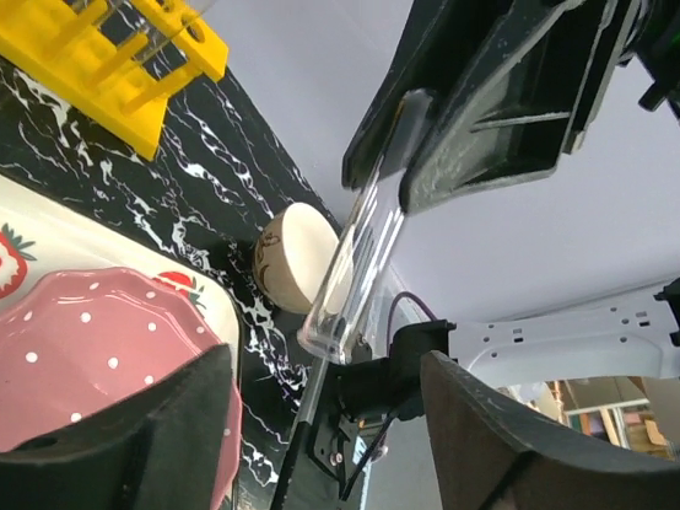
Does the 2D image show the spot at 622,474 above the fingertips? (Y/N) N.
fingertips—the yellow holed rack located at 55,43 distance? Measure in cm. About 34.5 cm.
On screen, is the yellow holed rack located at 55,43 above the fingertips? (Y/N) Y.
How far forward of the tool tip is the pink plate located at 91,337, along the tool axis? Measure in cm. About 10.1 cm.
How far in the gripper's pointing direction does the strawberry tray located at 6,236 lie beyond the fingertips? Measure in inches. About 5.4 in.
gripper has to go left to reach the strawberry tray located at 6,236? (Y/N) Y.
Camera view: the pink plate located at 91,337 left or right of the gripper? Left.
